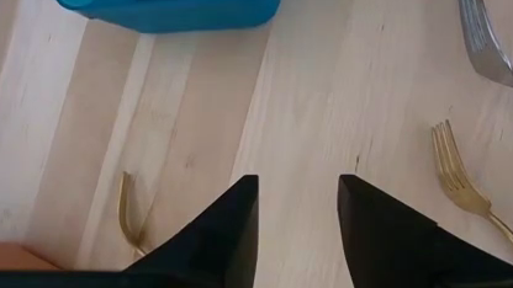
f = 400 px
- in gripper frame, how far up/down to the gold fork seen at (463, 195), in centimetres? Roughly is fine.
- 6 centimetres down
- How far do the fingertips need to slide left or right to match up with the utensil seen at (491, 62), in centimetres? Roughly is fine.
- 12 centimetres right
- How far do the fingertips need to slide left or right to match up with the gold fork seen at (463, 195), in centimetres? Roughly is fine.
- 10 centimetres right
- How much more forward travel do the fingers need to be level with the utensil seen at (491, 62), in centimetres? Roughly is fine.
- 12 centimetres
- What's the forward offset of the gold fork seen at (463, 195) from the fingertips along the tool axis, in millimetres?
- 92 millimetres
